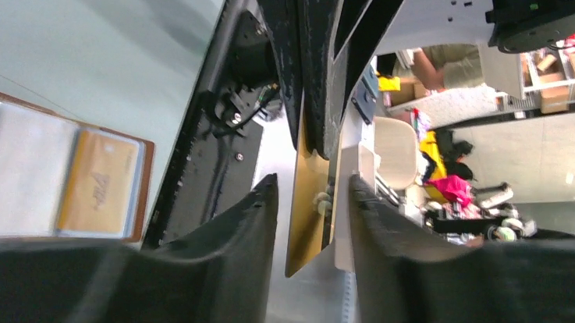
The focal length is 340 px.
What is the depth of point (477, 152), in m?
4.416
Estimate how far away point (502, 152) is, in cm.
431.7
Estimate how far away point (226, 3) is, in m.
0.507
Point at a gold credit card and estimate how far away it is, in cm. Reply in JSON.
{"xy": [96, 210], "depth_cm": 29.7}
